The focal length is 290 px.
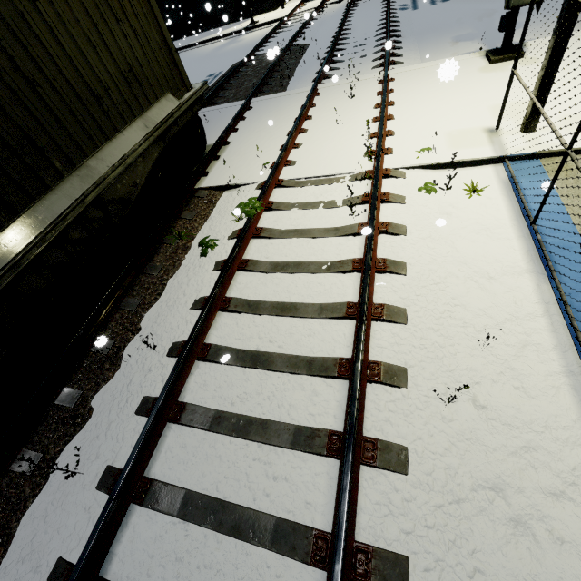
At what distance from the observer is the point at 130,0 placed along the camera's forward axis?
5.14m

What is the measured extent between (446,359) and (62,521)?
169 inches

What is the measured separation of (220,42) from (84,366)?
25570 mm

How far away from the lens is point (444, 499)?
93.7 inches

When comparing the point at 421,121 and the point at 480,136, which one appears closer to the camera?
the point at 480,136

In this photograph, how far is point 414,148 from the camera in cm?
560

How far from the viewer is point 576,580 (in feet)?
6.52

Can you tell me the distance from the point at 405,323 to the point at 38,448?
4.68 meters

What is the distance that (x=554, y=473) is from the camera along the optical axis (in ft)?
7.70

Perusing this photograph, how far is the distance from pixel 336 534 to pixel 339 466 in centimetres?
49

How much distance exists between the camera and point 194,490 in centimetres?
281

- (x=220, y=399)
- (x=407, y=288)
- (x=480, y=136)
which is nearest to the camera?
(x=220, y=399)

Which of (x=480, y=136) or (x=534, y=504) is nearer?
(x=534, y=504)

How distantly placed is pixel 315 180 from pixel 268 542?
218 inches

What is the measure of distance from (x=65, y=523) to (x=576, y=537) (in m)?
4.44

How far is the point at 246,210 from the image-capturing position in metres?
4.97

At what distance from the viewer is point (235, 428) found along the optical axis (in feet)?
10.1

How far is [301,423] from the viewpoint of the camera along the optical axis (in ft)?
9.71

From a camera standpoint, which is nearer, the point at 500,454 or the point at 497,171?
the point at 500,454

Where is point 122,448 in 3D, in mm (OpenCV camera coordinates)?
(-1875, 1754, 3234)

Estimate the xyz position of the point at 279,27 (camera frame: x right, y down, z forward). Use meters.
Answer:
(-0.69, -15.96, 17.64)

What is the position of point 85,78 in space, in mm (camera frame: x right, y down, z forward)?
(-3127, -3238, 4438)

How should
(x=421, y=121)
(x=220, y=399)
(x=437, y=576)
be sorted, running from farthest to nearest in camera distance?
1. (x=421, y=121)
2. (x=220, y=399)
3. (x=437, y=576)
